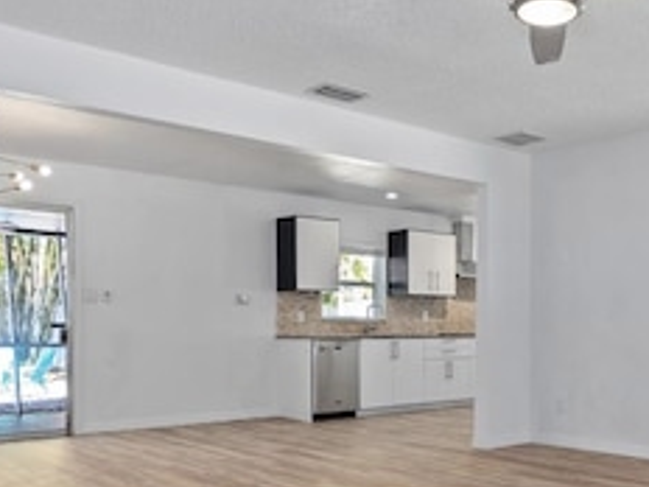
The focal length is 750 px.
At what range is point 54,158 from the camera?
7749 mm

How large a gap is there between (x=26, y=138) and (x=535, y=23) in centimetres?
496

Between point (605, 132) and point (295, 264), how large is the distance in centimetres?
404

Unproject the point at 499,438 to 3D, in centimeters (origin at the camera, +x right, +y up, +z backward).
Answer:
(149, -166, -613)

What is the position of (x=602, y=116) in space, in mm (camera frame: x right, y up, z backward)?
(2035, 925, -5334)

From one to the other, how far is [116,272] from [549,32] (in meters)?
5.86

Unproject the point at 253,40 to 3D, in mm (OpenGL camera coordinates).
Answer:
(-311, 1033, -4346)

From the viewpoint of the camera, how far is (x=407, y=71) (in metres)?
4.64

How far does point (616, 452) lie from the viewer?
5.57m

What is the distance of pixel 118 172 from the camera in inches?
324

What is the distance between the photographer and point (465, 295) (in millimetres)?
10626

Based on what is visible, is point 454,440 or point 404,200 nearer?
point 454,440

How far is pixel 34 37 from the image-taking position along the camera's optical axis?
4.49m

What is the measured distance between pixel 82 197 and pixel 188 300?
1.41 m

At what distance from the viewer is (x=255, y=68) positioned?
15.7 feet

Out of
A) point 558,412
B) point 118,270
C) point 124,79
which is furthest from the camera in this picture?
point 118,270

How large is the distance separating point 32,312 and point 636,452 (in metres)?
6.25

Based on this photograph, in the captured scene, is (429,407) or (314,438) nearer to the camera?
(314,438)

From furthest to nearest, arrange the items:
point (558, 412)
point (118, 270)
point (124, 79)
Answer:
point (118, 270) → point (558, 412) → point (124, 79)

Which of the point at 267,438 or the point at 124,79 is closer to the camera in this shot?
the point at 124,79

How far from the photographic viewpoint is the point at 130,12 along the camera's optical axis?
13.5ft

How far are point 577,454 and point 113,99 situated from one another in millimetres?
4059

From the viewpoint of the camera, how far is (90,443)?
23.5 ft
